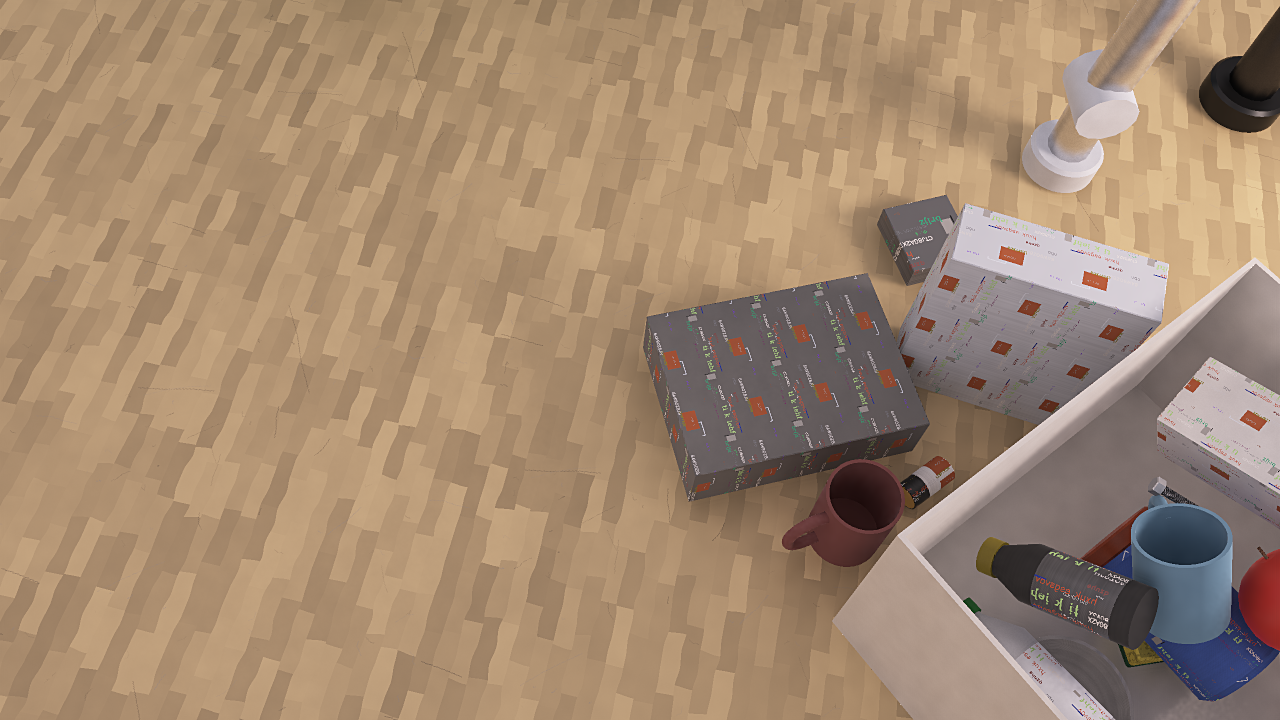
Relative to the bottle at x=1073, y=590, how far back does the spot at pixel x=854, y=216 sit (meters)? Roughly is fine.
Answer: 0.35 meters
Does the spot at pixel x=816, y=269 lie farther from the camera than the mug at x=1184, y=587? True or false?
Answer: True
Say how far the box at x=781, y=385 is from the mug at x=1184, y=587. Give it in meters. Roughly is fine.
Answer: 0.36 meters
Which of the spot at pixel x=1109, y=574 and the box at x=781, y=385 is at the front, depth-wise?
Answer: The spot at pixel x=1109, y=574
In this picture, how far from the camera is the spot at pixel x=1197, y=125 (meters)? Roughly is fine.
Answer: 1.27 meters
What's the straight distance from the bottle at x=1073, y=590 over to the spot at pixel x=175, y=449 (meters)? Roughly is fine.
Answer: 0.76 meters
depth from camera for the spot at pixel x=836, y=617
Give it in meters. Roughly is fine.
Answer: 0.96 meters
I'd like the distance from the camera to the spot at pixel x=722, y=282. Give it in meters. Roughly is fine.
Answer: 1.14 meters
